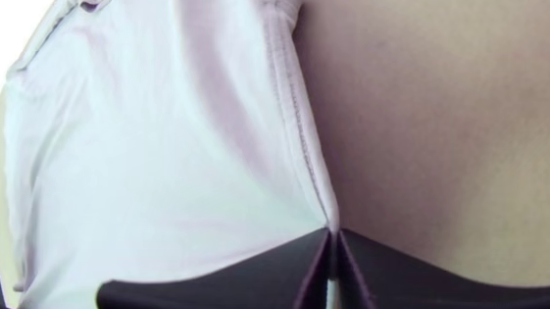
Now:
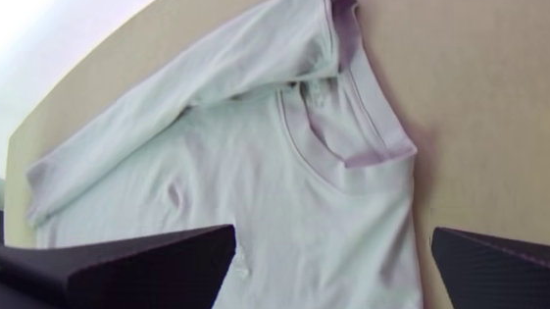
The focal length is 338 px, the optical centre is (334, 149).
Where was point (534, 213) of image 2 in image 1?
[462, 107]
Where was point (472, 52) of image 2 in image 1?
out of view
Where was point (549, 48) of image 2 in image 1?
out of view
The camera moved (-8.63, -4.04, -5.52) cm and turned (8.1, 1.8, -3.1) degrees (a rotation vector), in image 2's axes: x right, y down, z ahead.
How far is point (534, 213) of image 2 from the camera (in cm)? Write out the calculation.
In image 1: (462, 107)
Lens distortion: too large to triangulate
Depth by eye ≈ 20.4 cm
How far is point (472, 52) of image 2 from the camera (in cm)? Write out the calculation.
In image 1: out of view, so can't triangulate
Depth by eye ≈ 24.6 cm
